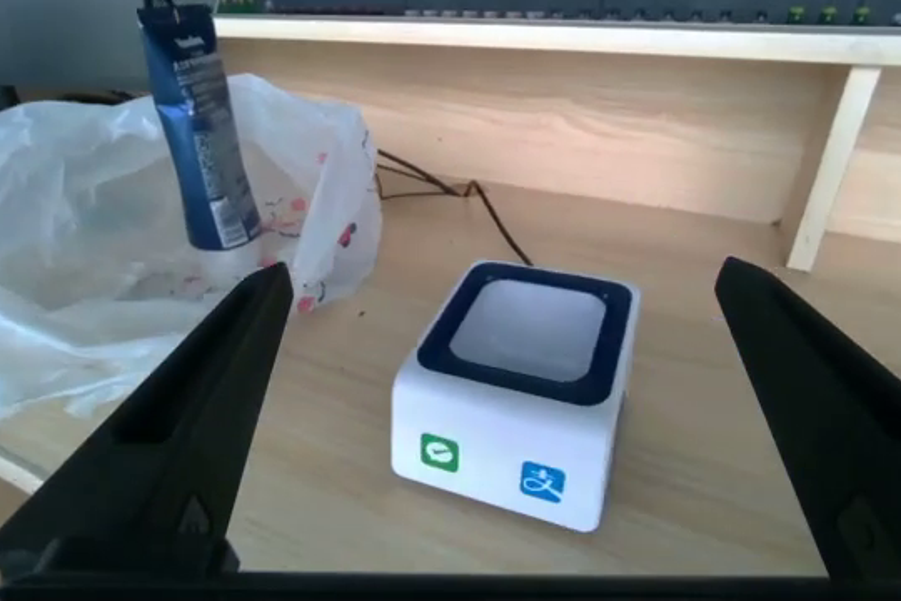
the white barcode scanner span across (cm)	9
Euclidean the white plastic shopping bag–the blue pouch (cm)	15
